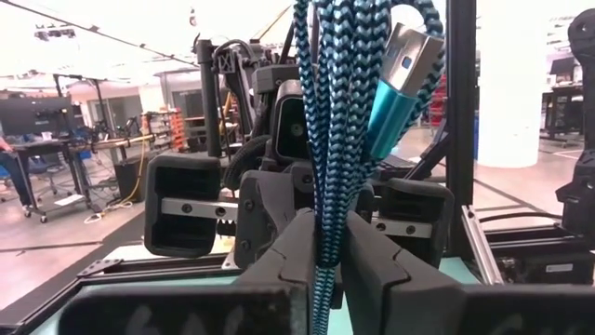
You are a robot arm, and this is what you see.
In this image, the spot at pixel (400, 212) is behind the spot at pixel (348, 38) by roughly 13 centimetres.
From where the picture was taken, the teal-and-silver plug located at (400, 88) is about 8 centimetres away.
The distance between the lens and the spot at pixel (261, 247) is 17 centimetres.
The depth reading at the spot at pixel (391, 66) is 8 centimetres.
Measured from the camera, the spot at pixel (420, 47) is 7 centimetres away.
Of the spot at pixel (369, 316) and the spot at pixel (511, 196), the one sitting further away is the spot at pixel (511, 196).
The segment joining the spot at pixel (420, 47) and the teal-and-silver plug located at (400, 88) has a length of 1 centimetre.
